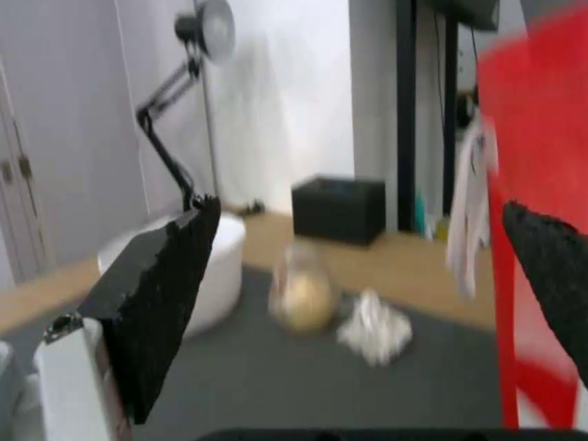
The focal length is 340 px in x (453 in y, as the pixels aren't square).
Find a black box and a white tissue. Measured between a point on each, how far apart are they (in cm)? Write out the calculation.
Black box: at (339, 210), depth ≈ 77.8 cm
White tissue: at (378, 332), depth ≈ 45.0 cm
Offset across the image ≈ 12.9 cm
Depth offset = 77.8 - 45.0 = 32.8 cm
Total distance = sqrt(offset across the image^2 + depth offset^2) = sqrt(12.9^2 + 32.8^2) = 35.2 cm
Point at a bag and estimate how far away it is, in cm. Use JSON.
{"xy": [571, 92], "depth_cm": 15.6}
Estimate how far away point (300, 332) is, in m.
0.51
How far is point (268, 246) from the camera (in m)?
0.81
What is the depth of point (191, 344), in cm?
49.7
